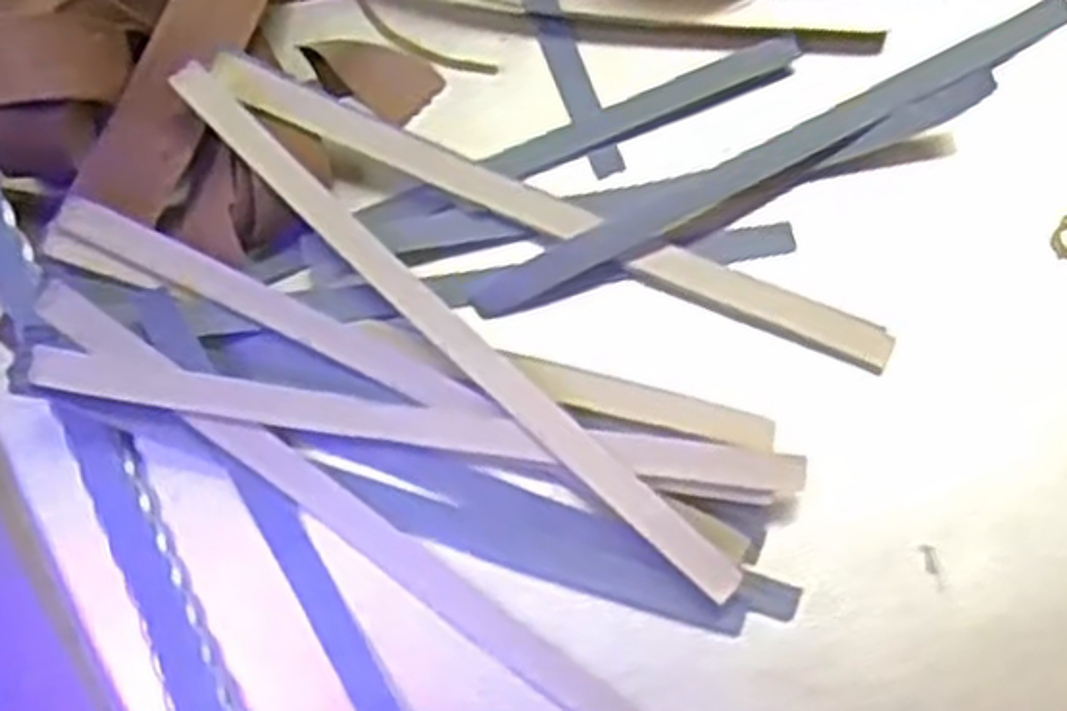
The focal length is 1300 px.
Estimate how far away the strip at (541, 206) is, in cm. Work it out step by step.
Edges: (215, 73), (889, 356)
Physical size ≈ 17.3 cm
Size in pixels = √((889 - 215)² + (356 - 73)²) = 731 px
Distance = focal length × physical size / size in pixels = 1300 × 17.3 / 731 = 30.8 cm
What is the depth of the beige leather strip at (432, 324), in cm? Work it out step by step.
Edges: (176, 72), (732, 591)
Physical size ≈ 17.3 cm
Size in pixels = √((732 - 176)² + (591 - 72)²) = 761 px
Distance = focal length × physical size / size in pixels = 1300 × 17.3 / 761 = 29.6 cm
